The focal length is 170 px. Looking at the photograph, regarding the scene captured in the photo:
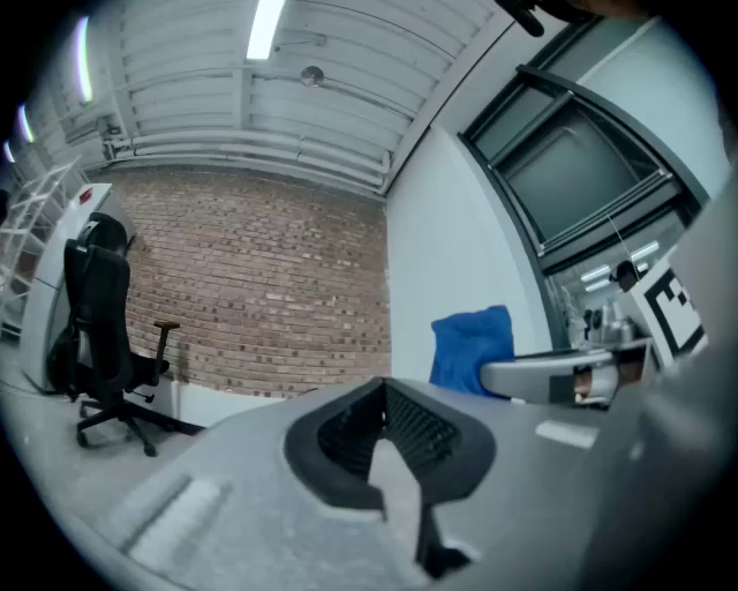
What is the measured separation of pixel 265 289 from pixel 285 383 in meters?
0.701

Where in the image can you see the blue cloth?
[473,346]

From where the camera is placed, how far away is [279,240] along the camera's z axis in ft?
4.389

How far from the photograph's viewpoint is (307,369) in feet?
3.713

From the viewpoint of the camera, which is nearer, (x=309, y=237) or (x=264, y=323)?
(x=264, y=323)

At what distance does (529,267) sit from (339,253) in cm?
140.1

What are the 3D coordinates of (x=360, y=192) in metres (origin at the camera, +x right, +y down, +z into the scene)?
(-0.167, -1.224, 1.910)

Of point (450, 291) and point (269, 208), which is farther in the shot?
point (269, 208)

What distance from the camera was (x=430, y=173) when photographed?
133.9 centimetres

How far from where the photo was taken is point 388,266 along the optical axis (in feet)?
5.632

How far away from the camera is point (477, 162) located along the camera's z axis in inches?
38.31

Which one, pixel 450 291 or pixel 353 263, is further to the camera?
pixel 353 263

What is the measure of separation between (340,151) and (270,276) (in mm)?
1386

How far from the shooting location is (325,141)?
1.465 m

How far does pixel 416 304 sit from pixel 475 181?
94.4 centimetres

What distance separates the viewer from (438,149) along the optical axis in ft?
4.110

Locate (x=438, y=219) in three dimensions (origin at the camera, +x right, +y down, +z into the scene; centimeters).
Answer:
(48.5, -55.8, 120.6)

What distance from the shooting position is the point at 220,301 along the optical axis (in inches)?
39.85
